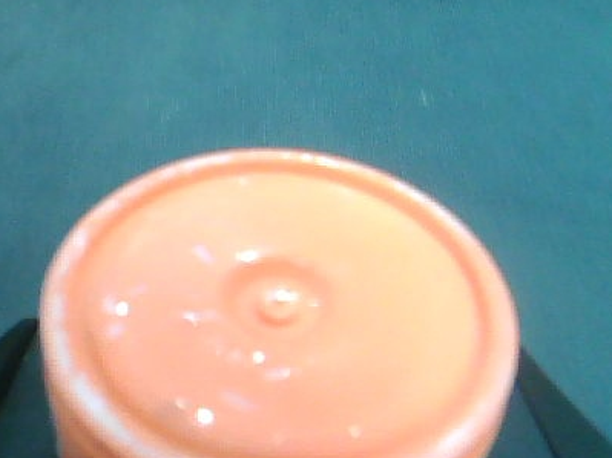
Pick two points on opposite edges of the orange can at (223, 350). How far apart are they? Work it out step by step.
Physical size ≈ 4.9 cm
Edges: (43, 350), (516, 350)
Size in the image = 516 - 43 = 473 px
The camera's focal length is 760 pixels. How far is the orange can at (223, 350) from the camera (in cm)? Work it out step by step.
Depth = focal length × physical size / size in the image = 760 × 4.9 / 473 = 7.9 cm
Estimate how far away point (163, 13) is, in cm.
49.2
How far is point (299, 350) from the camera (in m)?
0.080
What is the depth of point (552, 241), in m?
0.389
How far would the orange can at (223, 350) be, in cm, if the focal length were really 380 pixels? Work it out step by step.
Depth = focal length × physical size / size in the image = 380 × 4.9 / 473 = 3.9 cm
